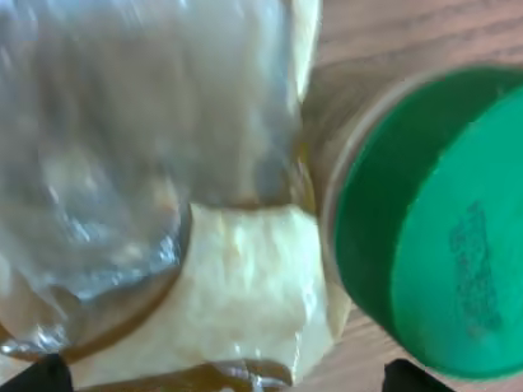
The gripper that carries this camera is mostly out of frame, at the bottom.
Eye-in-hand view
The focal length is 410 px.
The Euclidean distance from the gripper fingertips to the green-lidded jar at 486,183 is 0.065 meters.
